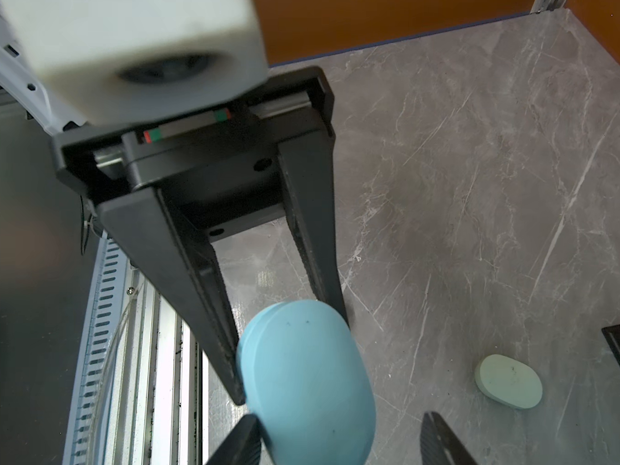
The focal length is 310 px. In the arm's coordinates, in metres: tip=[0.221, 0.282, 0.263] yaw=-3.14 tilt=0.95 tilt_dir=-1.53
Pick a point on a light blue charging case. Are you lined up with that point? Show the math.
Light blue charging case: pixel (321, 453)
Spot straight below the gripper: (337, 427)
Gap right in the image ≈ -0.005 m
Gap up in the image ≈ -0.006 m
Image right, in the arm's axes = (cos(yaw), sin(yaw)) = (cos(-3.14), sin(-3.14)) = (-1.000, -0.002)
Image up, in the arm's axes = (-sin(yaw), cos(yaw)) = (0.002, -1.000)
Move = gap right · image right + gap up · image up = -0.005 · (-1.000, -0.002) + (-0.006) · (0.002, -1.000) = (0.005, 0.006) m
Target = tip + move = (0.221, 0.282) + (0.005, 0.006) = (0.226, 0.288) m
Length of the move = √(0.005² + 0.006²) = 0.008 m
Lined up (within 0.02 m)? 0.008 < 0.02, so yes
